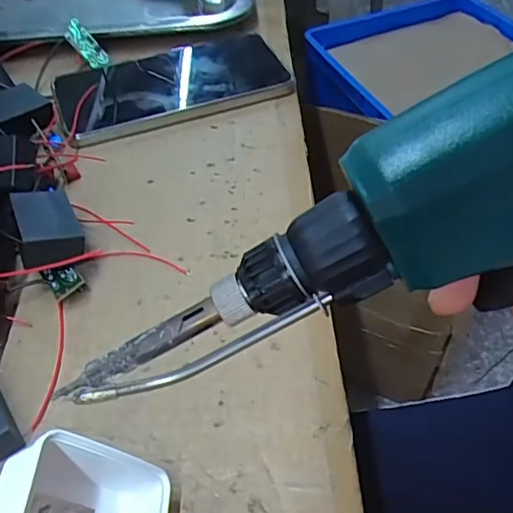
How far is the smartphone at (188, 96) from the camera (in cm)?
38.9
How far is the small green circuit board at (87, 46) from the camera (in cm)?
40.9
